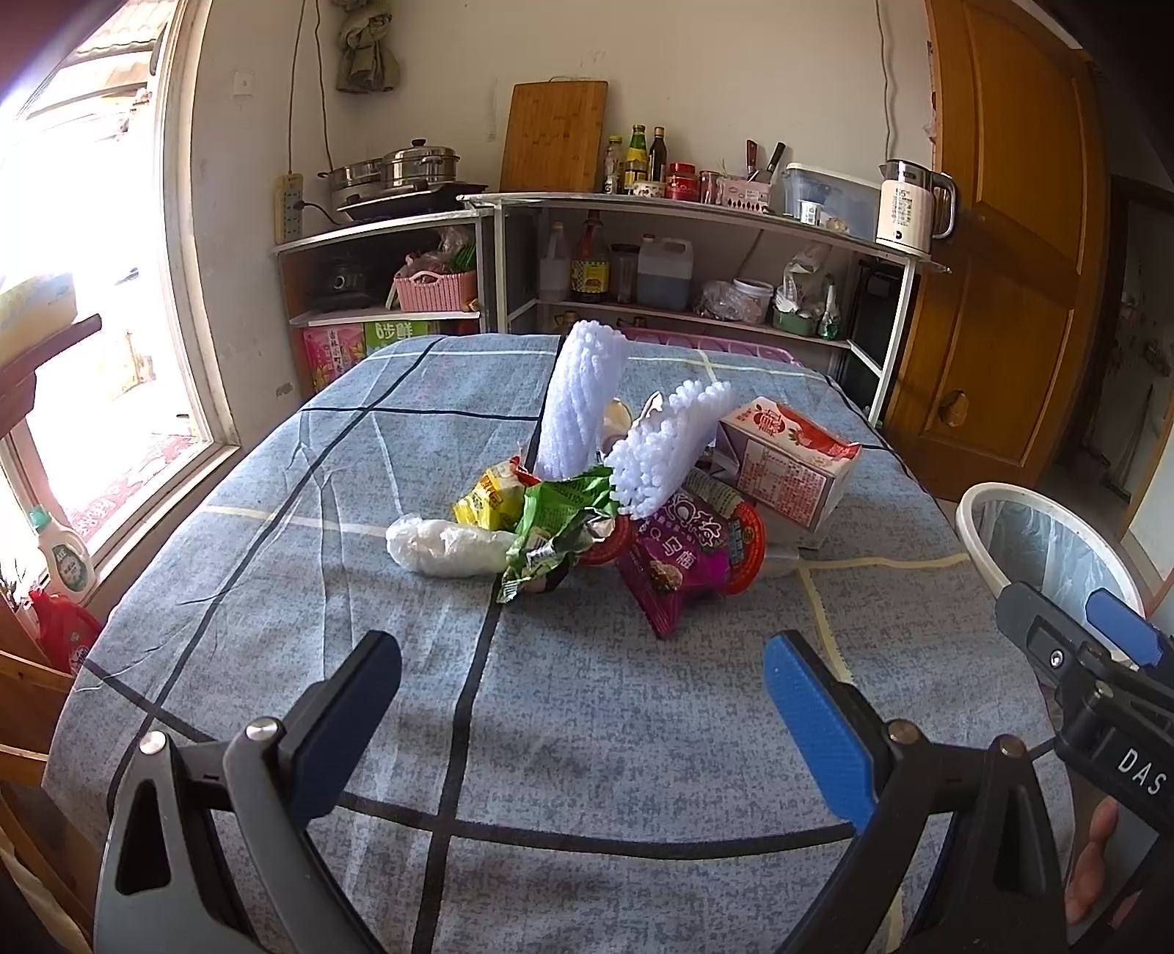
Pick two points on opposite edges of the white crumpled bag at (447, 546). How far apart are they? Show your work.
Actual span ≈ 2.9 cm
Endpoints: (442, 578), (451, 521)
Span in the image = √((451 - 442)² + (578 - 521)²) = 58 px
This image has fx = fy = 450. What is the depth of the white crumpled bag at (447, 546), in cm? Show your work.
Distance = focal length × actual span / span in the image = 450 × 2.9 / 58 = 22.5 cm
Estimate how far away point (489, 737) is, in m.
0.153
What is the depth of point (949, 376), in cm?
94.2
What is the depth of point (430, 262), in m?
0.985
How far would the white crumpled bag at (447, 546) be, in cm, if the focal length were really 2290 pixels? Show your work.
Distance = focal length × actual span / span in the image = 2290 × 2.9 / 58 = 114.5 cm
